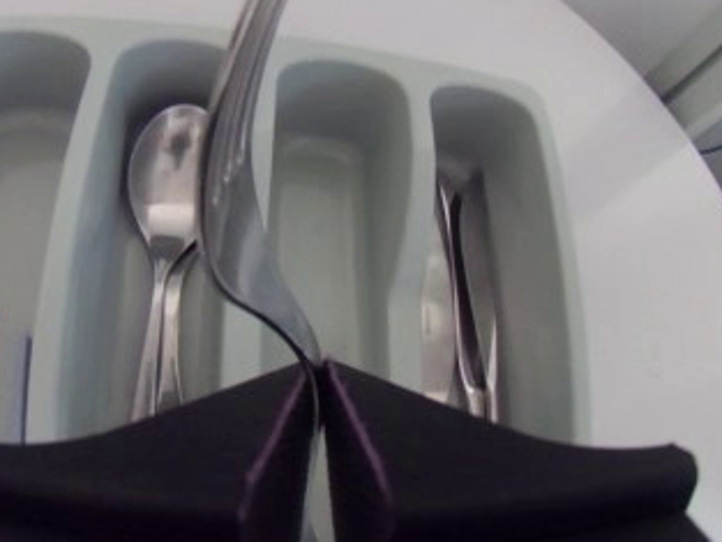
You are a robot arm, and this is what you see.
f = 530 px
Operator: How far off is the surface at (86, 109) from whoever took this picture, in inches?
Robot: around 6.5 inches
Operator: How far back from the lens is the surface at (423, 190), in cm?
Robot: around 20.3 centimetres
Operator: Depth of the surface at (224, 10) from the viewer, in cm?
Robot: around 26.8 centimetres
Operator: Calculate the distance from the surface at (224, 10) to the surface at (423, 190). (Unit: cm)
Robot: around 16.9 centimetres
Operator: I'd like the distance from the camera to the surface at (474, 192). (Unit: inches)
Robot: around 10.3 inches
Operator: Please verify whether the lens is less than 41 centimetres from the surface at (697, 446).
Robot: yep
